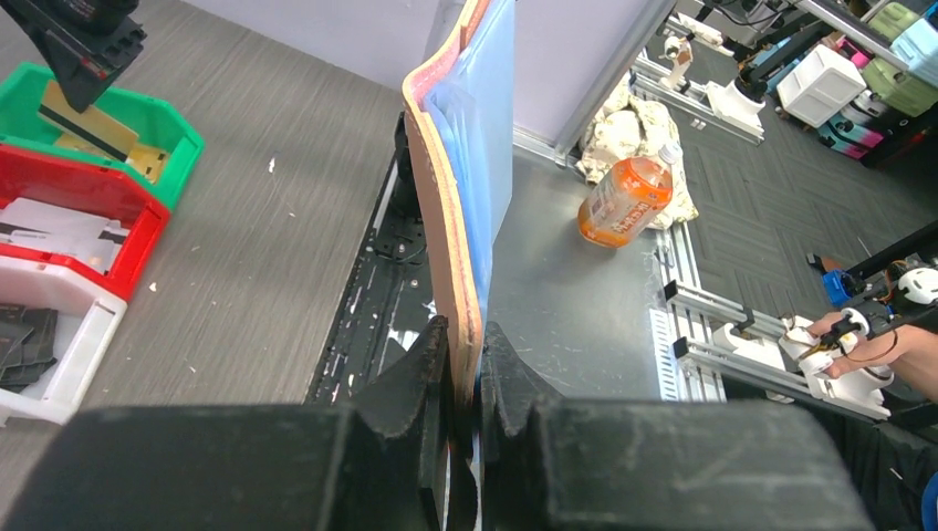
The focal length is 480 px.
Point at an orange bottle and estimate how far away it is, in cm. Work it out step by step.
Position in the image: (629, 196)
Opposite edges: (587, 238), (679, 146)
Size in pixels = sqrt((679 - 587)**2 + (238 - 146)**2) = 130 px
Physical size ~ 20.1 cm
Depth = focal length * physical size / size in pixels = 480 * 20.1 / 130 = 74.2 cm
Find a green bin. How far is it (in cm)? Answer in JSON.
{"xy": [145, 113], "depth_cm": 55.8}
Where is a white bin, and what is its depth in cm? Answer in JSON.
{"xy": [822, 85], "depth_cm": 375.4}
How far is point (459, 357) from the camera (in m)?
0.110
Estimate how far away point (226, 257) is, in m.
0.559
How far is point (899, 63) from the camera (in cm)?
78.5
